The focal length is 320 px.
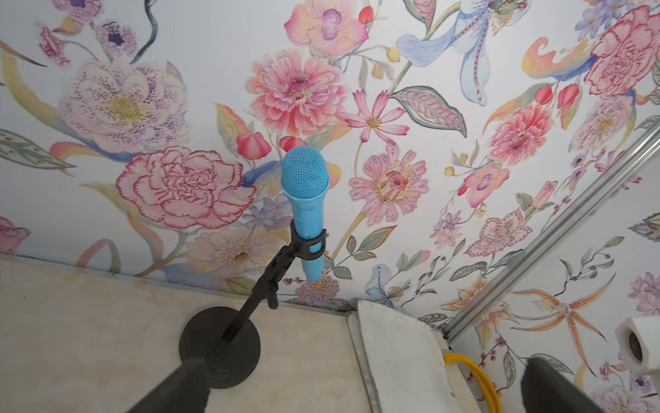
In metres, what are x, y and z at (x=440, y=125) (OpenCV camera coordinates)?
(0.175, -0.120, 0.488)

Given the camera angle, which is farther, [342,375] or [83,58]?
[342,375]

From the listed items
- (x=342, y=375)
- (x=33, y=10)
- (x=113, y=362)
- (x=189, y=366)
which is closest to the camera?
(x=189, y=366)

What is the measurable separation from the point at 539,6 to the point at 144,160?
0.556 meters

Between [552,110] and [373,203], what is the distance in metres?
0.353

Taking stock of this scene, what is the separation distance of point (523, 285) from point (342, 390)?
0.525m

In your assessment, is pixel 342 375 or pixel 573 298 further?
pixel 573 298

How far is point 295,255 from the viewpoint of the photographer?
0.404m

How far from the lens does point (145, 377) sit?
41.6 cm

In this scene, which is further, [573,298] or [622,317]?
[573,298]

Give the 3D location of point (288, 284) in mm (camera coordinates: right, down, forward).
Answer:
(-72, 133, 615)

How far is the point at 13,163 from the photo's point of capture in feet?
1.277

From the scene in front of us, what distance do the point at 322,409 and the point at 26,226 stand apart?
44.9cm

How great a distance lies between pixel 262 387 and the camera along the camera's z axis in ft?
1.583

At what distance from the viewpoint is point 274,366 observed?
0.516 metres

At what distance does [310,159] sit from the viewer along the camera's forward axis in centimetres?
30.2

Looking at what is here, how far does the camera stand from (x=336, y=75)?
40.7cm

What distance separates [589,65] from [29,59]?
739mm

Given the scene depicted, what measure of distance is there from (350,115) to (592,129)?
50.4cm

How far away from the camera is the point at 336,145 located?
1.532 ft

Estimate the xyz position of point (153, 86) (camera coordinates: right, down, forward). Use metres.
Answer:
(-0.189, -0.123, 0.372)

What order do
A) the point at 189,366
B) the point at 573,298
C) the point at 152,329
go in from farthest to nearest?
the point at 573,298, the point at 152,329, the point at 189,366

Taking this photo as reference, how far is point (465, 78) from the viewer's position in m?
0.450
